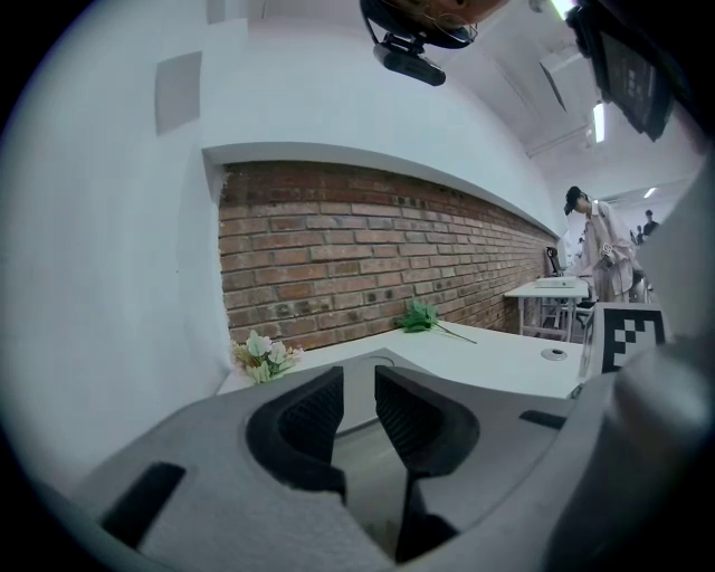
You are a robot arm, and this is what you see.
Query: What's the depth of the surface at column 348, row 200 in this frame?
Result: 24.5 in
Query: What's the depth of the surface at column 408, row 167 in this frame?
Result: 24.0 in
Query: What's the depth of the surface at column 373, row 197 in this frame?
Result: 26.2 in
